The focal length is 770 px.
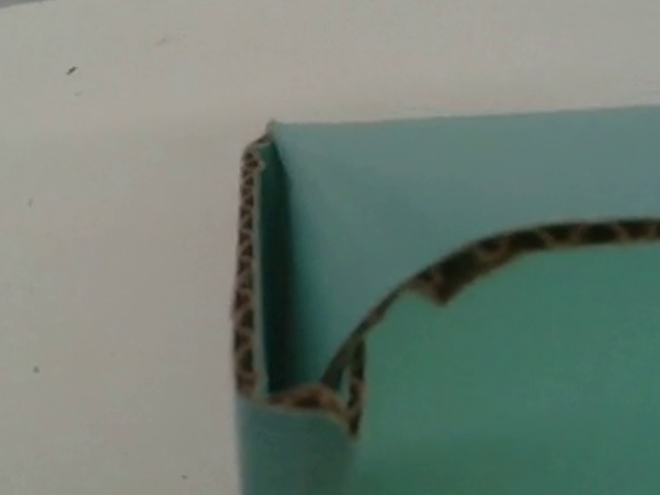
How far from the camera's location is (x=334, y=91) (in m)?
0.36

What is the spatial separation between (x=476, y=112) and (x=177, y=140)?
137 millimetres

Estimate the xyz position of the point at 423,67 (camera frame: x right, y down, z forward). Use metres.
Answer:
(0.044, -0.085, 0.379)

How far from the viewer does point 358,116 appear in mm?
356

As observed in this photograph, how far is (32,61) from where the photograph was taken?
35.4 centimetres

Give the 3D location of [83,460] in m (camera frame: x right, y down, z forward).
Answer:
(-0.083, 0.072, 0.250)

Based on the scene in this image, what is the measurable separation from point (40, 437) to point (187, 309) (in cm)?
7.1

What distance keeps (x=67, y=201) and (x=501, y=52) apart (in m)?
0.22

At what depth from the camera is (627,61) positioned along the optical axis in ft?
1.30

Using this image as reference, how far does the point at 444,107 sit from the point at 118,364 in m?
0.19

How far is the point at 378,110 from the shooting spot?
0.36 m

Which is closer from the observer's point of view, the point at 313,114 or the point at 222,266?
the point at 222,266

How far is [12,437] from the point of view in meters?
0.25

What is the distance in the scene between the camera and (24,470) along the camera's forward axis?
0.24m

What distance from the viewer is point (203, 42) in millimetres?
373

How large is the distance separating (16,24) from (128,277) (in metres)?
0.16

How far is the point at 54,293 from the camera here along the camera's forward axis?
285 mm

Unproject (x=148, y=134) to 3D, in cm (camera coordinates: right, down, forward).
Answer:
(-8.0, -5.0, 33.6)

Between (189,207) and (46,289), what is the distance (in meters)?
0.07
